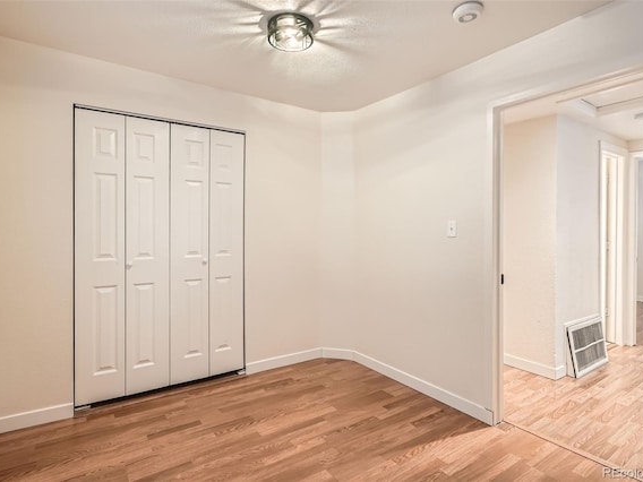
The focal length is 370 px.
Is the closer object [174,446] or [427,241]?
[174,446]

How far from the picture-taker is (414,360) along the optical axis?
122 inches

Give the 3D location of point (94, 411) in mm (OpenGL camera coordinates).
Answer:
(-1620, -1214, -2587)

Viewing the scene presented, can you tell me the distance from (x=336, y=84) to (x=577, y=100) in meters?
2.02

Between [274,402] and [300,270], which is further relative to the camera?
[300,270]

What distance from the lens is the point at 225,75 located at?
9.32 ft

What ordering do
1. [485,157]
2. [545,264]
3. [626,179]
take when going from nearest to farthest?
[485,157]
[545,264]
[626,179]

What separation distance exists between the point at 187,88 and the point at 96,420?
2.55 m

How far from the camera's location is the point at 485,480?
6.41 ft

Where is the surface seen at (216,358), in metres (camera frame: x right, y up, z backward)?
(-0.91, -1.02, -3.17)

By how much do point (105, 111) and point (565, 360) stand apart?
4345 millimetres

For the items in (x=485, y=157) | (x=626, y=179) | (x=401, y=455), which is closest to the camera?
(x=401, y=455)

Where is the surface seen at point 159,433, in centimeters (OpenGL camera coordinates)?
(-104, -123, -233)

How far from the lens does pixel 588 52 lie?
2.02 metres

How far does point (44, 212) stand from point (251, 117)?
178 cm

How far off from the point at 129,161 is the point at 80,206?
1.55 ft

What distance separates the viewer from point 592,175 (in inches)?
147

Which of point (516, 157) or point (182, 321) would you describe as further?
point (516, 157)

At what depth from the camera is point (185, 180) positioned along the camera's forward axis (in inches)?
117

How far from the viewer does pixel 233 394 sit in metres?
2.92

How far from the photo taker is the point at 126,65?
268cm

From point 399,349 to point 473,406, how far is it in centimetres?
78

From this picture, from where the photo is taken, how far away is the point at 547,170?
3.40 meters
